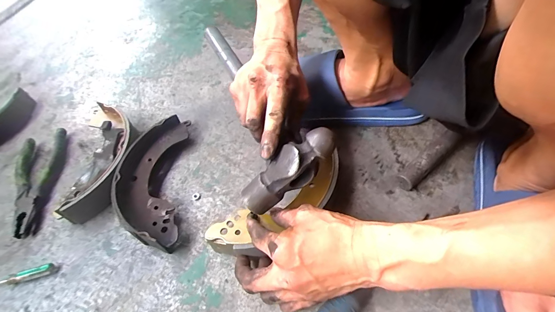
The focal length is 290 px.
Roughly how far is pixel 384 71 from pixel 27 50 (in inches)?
38.20

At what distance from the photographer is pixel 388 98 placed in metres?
0.444

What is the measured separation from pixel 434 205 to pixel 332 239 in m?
0.184

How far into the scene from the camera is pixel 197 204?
1.318 feet

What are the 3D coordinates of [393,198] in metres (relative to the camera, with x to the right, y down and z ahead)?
(0.151, 0.055, 0.380)

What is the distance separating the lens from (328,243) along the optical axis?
262 mm

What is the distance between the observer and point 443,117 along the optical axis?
0.221 m

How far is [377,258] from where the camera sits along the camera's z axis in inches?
9.70

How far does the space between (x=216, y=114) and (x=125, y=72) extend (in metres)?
0.259

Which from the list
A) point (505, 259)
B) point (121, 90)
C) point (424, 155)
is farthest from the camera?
point (121, 90)

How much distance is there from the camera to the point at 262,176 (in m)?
0.321

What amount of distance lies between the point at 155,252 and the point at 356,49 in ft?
1.160

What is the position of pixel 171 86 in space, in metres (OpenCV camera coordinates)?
(-0.207, -0.136, 0.569)

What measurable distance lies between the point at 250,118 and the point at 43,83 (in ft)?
1.972

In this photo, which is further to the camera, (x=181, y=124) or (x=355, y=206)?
(x=181, y=124)

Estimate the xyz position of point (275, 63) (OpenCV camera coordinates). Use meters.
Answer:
(-0.003, -0.106, 0.336)

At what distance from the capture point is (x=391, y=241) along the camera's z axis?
243mm

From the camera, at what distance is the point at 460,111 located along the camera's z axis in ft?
0.662

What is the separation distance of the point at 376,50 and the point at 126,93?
18.31 inches

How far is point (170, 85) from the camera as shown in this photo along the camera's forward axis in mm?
570

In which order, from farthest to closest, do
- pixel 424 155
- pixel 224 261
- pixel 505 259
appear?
pixel 424 155 → pixel 224 261 → pixel 505 259

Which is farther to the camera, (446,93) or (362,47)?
(362,47)

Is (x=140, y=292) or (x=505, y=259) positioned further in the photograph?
(x=140, y=292)
